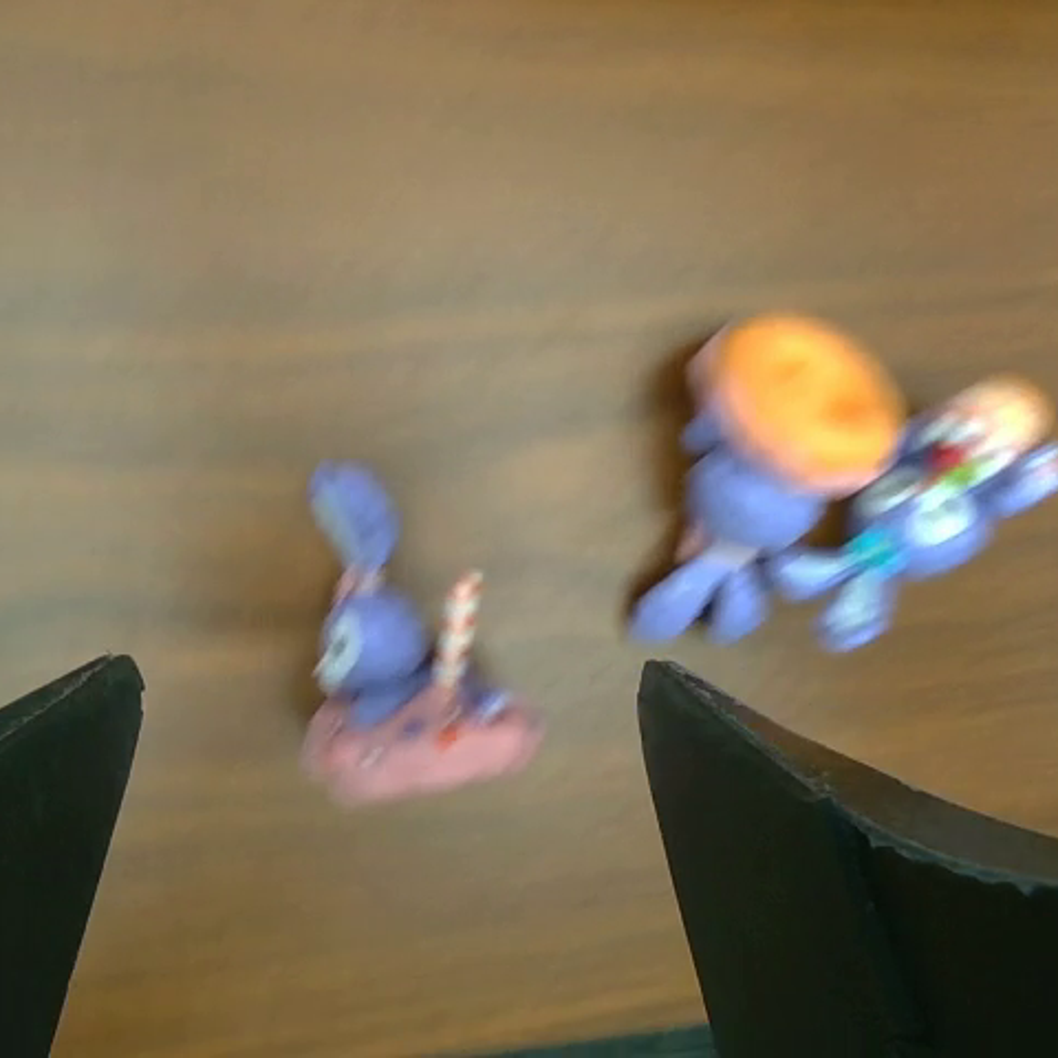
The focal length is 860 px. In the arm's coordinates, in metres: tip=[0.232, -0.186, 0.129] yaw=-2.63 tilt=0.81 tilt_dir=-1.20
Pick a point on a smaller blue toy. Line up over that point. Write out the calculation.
Smaller blue toy: pixel (973, 468)
Where the gripper would land: (355, 617)
Gap right in the picture: about 0.179 m
Gap up in the picture: about 0.042 m
Picture right, in the arm's axes = (cos(yaw), sin(yaw)) = (cos(-2.63), sin(-2.63)) = (-0.872, -0.490)
Picture up, in the arm's axes = (-sin(yaw), cos(yaw)) = (0.490, -0.872)
Move = gap right * picture right + gap up * picture up = 0.179 * (-0.872, -0.490) + 0.042 * (0.490, -0.872) = (-0.136, -0.124) m
New position = tip + move = (0.232, -0.186) + (-0.136, -0.124) = (0.096, -0.310) m
Length of the move = sqrt((-0.136)^2 + (-0.124)^2) = 0.184 m
Lined up to begin with (within 0.02 m)? 0.184 >= 0.02, so no
